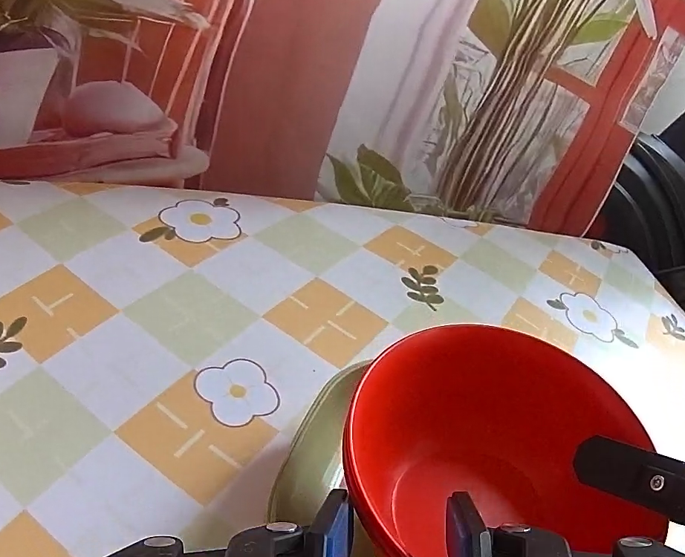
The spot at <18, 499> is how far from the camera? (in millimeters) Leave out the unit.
199

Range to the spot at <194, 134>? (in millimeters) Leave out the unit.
501

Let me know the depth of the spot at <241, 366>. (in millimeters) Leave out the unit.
293

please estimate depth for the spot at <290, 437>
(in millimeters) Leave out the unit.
268

